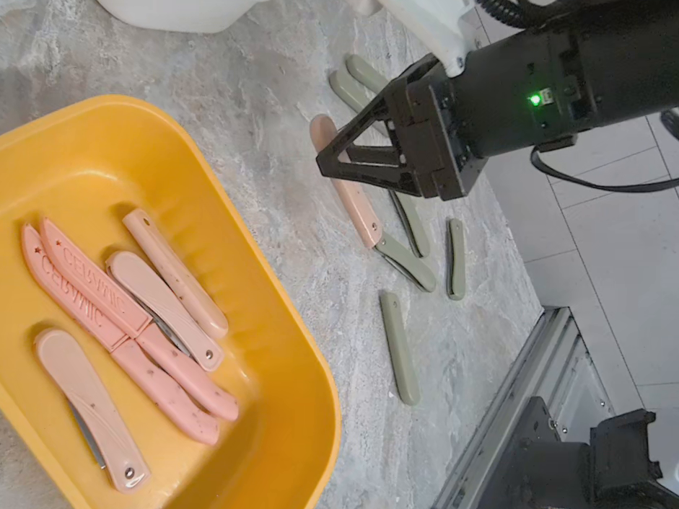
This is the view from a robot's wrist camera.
In this photo, of the point at (588, 321) and the point at (419, 234), the more distant one is the point at (588, 321).
The distance from the camera to the point at (330, 191) is 46.0 cm.
The estimated distance from the point at (588, 321) to the point at (151, 189) is 69.8 cm.
